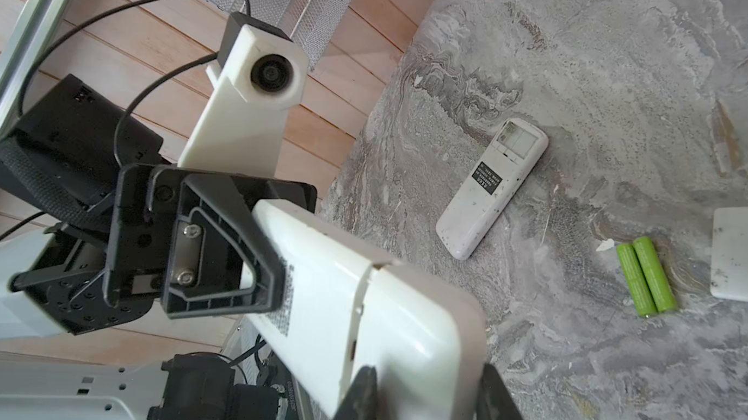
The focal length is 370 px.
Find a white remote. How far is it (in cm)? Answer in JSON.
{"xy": [518, 146], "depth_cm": 33.5}
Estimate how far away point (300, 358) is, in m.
0.13
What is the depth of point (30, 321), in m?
0.25
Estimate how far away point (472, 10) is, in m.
0.53
